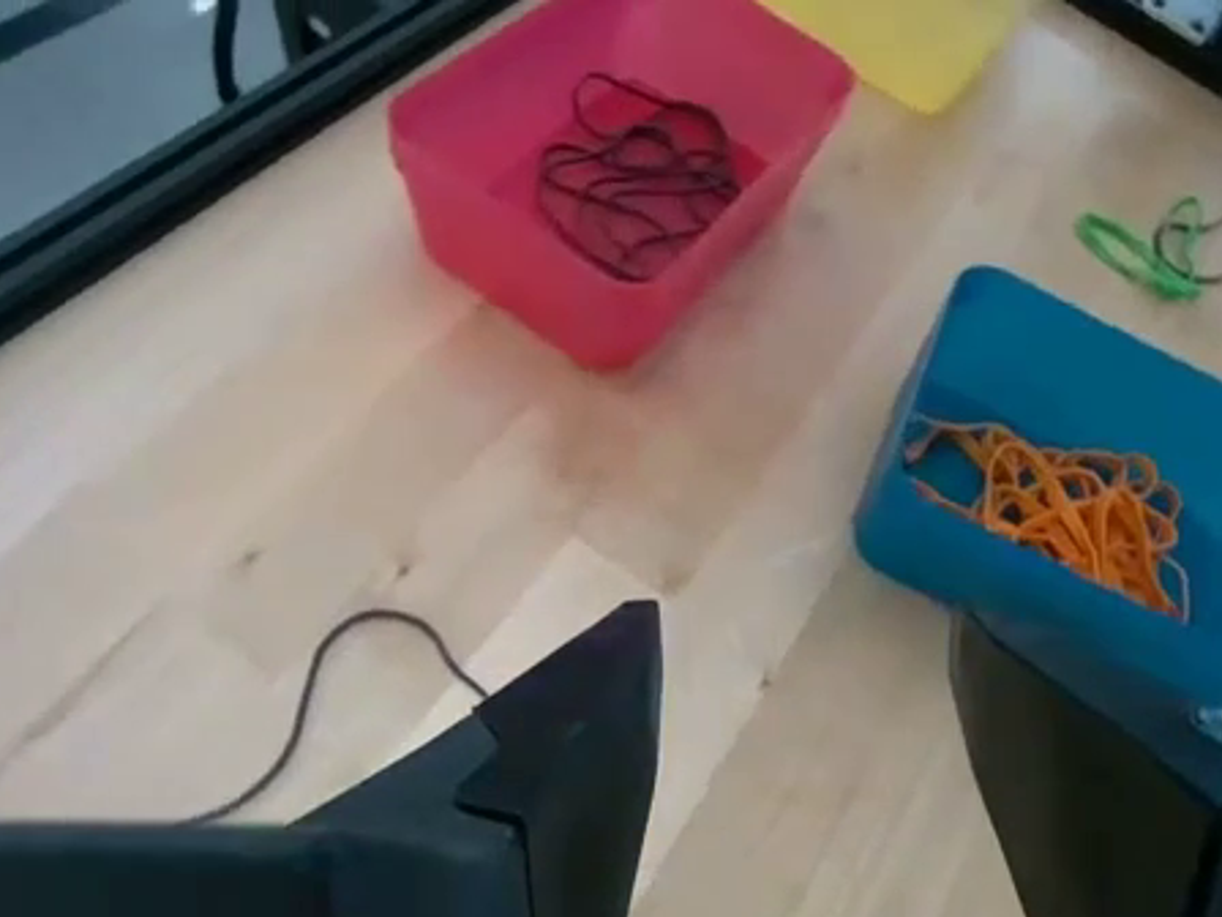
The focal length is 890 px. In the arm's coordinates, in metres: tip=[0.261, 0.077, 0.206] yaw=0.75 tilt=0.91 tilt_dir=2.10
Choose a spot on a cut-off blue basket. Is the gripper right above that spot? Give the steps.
Cut-off blue basket: at (1026, 367)
Spot straight below the gripper: (588, 881)
Gap right in the image ≈ 0.174 m
Gap up in the image ≈ 0.215 m
Image right, in the arm's axes = (cos(yaw), sin(yaw)) = (cos(0.75), sin(0.75)) = (0.732, 0.682)
Image up, in the arm's axes = (-sin(yaw), cos(yaw)) = (-0.682, 0.732)
Move = gap right * image right + gap up * image up = 0.174 * (0.732, 0.682) + 0.215 * (-0.682, 0.732) = (-0.019, 0.276) m
Goal = tip + move = (0.261, 0.077) + (-0.019, 0.276) = (0.242, 0.353) m
Length of the move = sqrt((-0.019)^2 + 0.276^2) = 0.277 m
Lined up (within 0.02 m)? 0.277 >= 0.02, so no
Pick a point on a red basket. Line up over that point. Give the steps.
Red basket: at (710, 53)
Spot straight below the gripper: (588, 881)
Gap right in the image ≈ 0.024 m
Gap up in the image ≈ 0.375 m
Image right, in the arm's axes = (cos(yaw), sin(yaw)) = (cos(0.75), sin(0.75)) = (0.732, 0.682)
Image up, in the arm's axes = (-sin(yaw), cos(yaw)) = (-0.682, 0.732)
Move = gap right * image right + gap up * image up = 0.024 * (0.732, 0.682) + 0.375 * (-0.682, 0.732) = (-0.238, 0.291) m
Goal = tip + move = (0.261, 0.077) + (-0.238, 0.291) = (0.023, 0.368) m
Length of the move = sqrt((-0.238)^2 + 0.291^2) = 0.376 m
Lined up before the move (within 0.02 m)? 0.376 >= 0.02, so no
